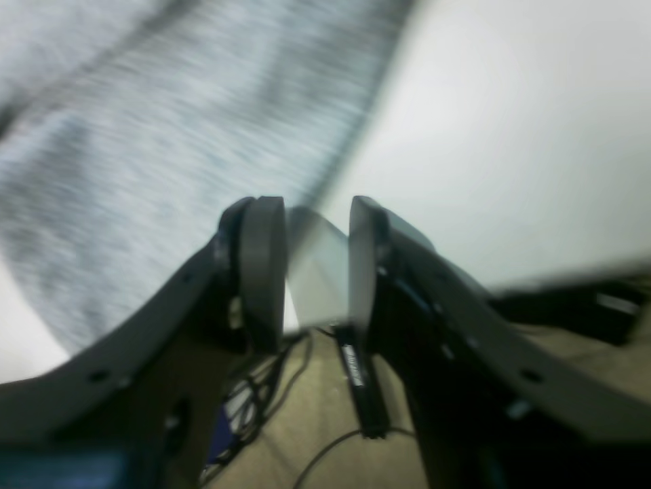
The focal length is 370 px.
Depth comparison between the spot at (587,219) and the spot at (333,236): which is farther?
the spot at (333,236)
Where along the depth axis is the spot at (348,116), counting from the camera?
about 0.127 meters
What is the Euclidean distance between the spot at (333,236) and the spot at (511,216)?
about 0.058 meters
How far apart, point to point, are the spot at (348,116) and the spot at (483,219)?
about 0.056 meters
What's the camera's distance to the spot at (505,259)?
about 0.113 meters
